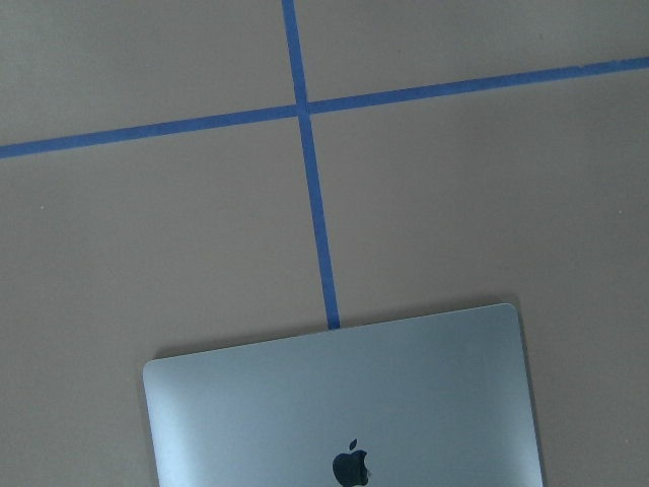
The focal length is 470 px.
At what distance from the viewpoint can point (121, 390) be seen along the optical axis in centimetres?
38.3

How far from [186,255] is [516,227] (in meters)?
0.274

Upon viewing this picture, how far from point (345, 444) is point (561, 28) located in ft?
1.270

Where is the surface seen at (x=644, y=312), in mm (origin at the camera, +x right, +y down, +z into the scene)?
(269, 57, 394)

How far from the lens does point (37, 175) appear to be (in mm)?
383

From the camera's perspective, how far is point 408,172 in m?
0.390

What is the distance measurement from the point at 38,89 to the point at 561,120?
1.419ft

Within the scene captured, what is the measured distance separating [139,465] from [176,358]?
95mm

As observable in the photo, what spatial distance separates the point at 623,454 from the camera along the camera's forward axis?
1.285ft

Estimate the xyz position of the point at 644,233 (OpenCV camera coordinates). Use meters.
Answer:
(0.269, -0.010, 0.394)

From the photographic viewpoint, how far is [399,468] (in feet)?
1.239

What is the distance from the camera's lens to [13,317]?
381mm

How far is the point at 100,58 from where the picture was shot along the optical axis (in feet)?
1.259

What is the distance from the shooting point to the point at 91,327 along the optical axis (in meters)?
0.383

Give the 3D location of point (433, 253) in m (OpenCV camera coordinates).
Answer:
(0.090, 0.006, 0.391)

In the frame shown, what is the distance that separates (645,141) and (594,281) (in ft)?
0.413

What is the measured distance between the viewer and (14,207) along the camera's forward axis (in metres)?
0.382

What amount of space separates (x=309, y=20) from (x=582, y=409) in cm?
39.4
